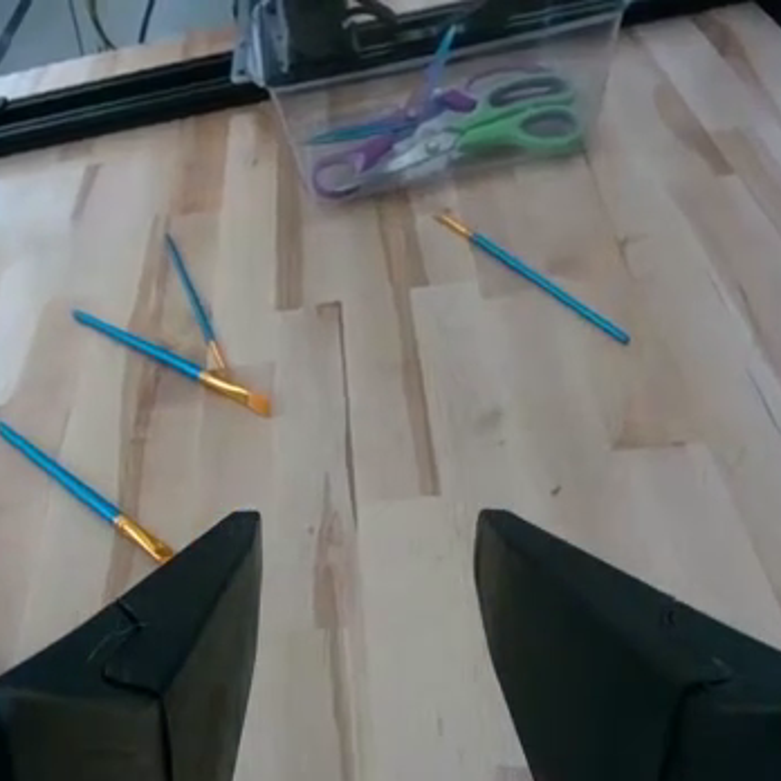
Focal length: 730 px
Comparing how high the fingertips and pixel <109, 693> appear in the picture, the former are higher.
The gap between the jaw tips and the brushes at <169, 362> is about 37.0 cm.
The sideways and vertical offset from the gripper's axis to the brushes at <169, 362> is 9.7 cm to the left and 7.4 cm down.
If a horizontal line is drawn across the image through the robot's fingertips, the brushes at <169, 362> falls above it.
